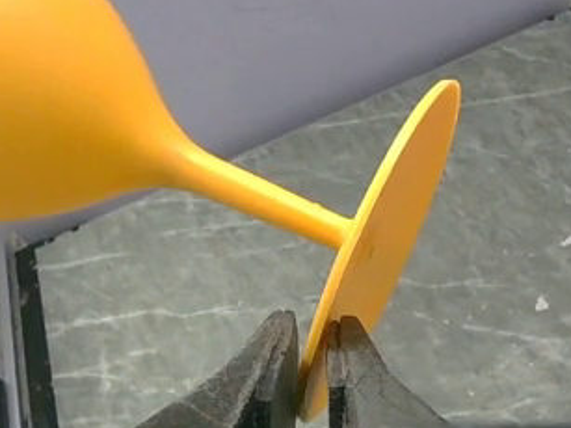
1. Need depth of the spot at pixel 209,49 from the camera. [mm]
763 mm
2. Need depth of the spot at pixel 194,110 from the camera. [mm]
808 mm
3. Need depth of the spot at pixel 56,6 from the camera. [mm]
159 mm
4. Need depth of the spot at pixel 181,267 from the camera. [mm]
747 mm
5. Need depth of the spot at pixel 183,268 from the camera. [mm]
745 mm
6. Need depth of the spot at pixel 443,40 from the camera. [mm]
846 mm
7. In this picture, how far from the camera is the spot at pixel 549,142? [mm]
713 mm
